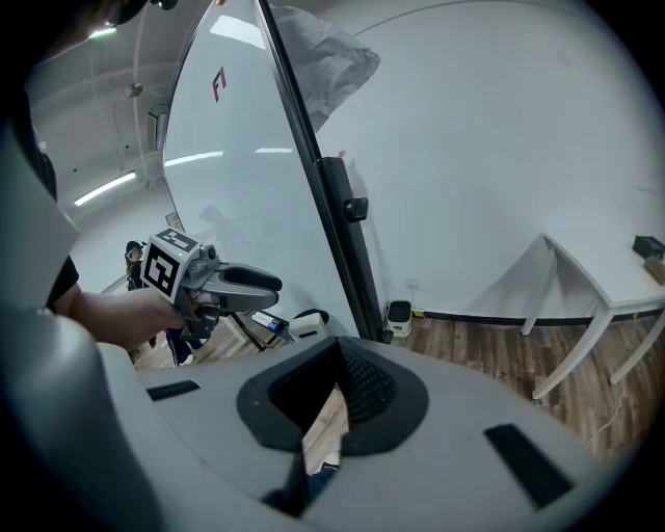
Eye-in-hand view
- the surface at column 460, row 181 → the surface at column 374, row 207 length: 56.6 centimeters.
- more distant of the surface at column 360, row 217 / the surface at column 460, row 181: The surface at column 460, row 181.
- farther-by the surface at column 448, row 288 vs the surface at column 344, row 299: 79.3 centimeters.
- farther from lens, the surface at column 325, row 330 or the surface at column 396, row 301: The surface at column 396, row 301.
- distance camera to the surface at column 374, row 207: 104.5 centimeters.
